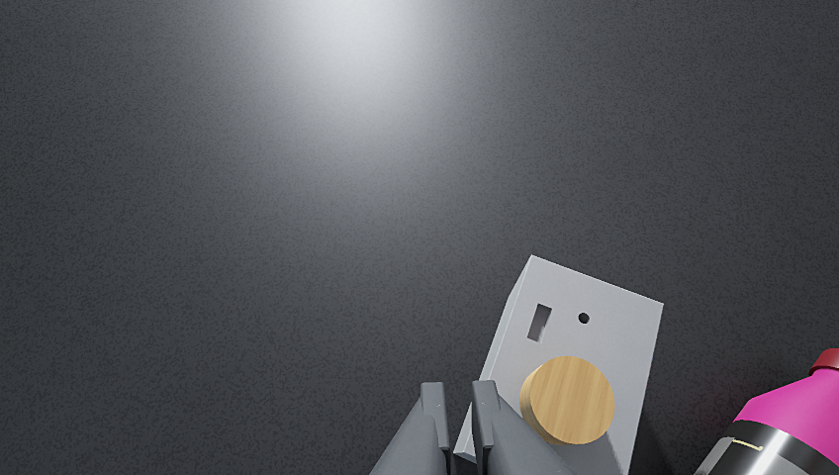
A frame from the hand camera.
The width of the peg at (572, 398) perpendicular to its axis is 3 cm.
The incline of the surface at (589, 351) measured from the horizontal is 0°.
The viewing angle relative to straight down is 25°.
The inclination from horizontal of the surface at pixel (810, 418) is 33°.
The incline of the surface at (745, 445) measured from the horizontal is 64°.
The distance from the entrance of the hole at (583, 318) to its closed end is 1 cm.
